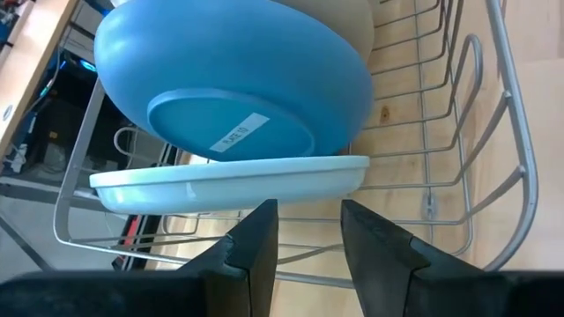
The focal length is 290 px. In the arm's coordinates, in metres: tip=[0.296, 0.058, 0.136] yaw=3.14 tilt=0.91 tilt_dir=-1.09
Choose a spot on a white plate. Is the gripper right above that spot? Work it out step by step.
White plate: at (227, 185)
Going straight down, the gripper lands at: (393, 251)
Offset right in the image ≈ -0.037 m
Offset up in the image ≈ 0.015 m
Image right, in the arm's axes = (cos(yaw), sin(yaw)) = (cos(3.14), sin(3.14)) = (-1.000, 0.002)
Image up, in the arm's axes = (-sin(yaw), cos(yaw)) = (-0.002, -1.000)
Move = offset right × image right + offset up × image up = -0.037 × (-1.000, 0.002) + 0.015 × (-0.002, -1.000) = (0.037, -0.015) m
Goal = tip + move = (0.296, 0.058) + (0.037, -0.015) = (0.333, 0.043) m
Distance to move = √(0.037² + (-0.015)²) = 0.040 m
Lined up (within 0.02 m)? 0.040 ≥ 0.02, so no
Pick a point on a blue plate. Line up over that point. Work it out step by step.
Blue plate: at (227, 73)
Going straight down, the gripper lands at: (393, 251)
Offset right in the image ≈ -0.036 m
Offset up in the image ≈ 0.073 m
Image right, in the arm's axes = (cos(yaw), sin(yaw)) = (cos(3.14), sin(3.14)) = (-1.000, 0.002)
Image up, in the arm's axes = (-sin(yaw), cos(yaw)) = (-0.002, -1.000)
Move = offset right × image right + offset up × image up = -0.036 × (-1.000, 0.002) + 0.073 × (-0.002, -1.000) = (0.036, -0.073) m
Goal = tip + move = (0.296, 0.058) + (0.036, -0.073) = (0.332, -0.015) m
Distance to move = √(0.036² + (-0.073)²) = 0.081 m
Already lined up (within 0.02 m)? 0.081 ≥ 0.02, so no
